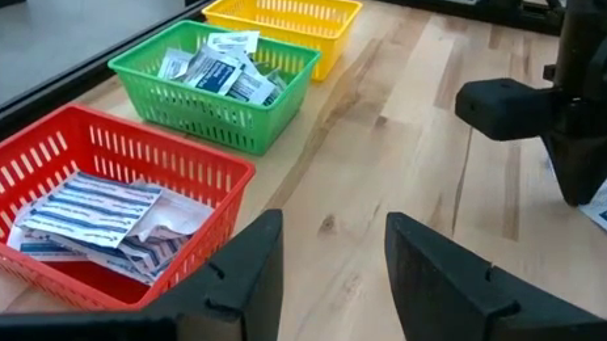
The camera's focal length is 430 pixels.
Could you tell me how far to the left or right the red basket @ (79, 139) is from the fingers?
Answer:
17.0 cm to the left, roughly.
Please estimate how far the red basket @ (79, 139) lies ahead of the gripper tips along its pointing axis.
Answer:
19.2 cm from the fingertips.
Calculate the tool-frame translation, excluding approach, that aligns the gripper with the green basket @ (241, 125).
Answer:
In gripper coordinates, pointing the fingers straight at the green basket @ (241, 125) calls for a shift of 5.6 cm to the left and 3.7 cm down.
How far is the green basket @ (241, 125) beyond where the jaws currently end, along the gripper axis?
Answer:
Estimated 22.4 cm.
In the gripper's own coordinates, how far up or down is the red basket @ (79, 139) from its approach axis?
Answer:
In the gripper's frame, the vertical correction needed to align with the red basket @ (79, 139) is 3.8 cm down.
